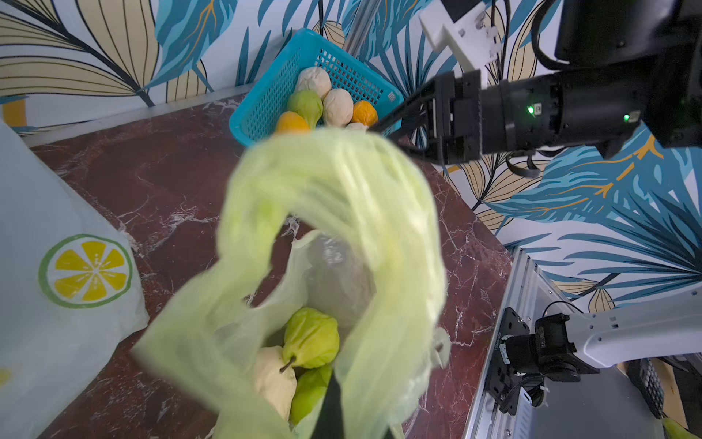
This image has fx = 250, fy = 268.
Looking through the camera, point (x=595, y=303) is about sixty-eight centimetres away.
Point (x=142, y=196) is at a depth of thirty-five centimetres.
The camera is separated from point (x=164, y=416) by twenty-seven centimetres.
Point (x=61, y=109) and point (x=482, y=56) are fifty-four centimetres apart.
The distance between the lens and point (x=482, y=56) is twenty-two centimetres.
Between point (x=61, y=109) and point (x=222, y=45), the greater distance from the camera belongs to point (x=222, y=45).
Point (x=142, y=196) lies at a distance from point (x=595, y=303) of about one hundred six centimetres.
